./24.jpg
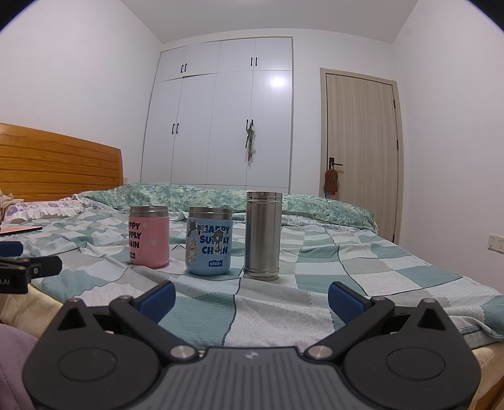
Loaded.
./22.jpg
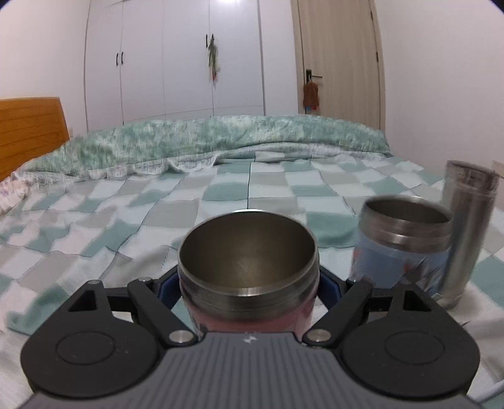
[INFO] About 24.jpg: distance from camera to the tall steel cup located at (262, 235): 0.4 meters.
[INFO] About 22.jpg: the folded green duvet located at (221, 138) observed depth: 0.8 meters.
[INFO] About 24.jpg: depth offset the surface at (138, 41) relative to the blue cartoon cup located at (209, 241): 1.4 meters.
